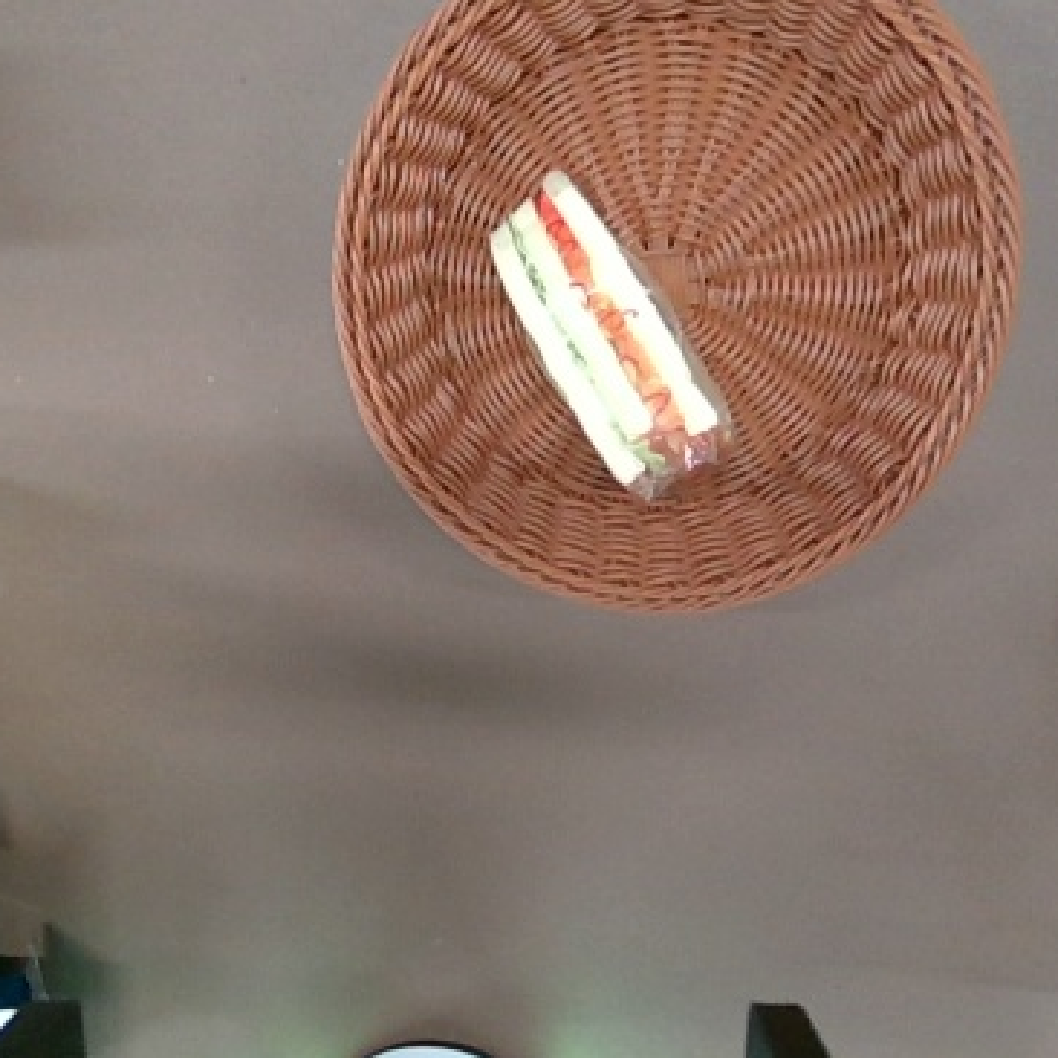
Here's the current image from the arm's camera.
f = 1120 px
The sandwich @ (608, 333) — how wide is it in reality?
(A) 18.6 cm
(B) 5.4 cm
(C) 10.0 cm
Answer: B
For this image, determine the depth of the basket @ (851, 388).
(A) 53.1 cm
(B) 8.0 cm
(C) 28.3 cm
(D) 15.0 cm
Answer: A
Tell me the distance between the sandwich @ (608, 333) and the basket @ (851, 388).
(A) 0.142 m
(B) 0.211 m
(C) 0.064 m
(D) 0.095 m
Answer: A
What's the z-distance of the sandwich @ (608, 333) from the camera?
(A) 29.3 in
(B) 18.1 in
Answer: B
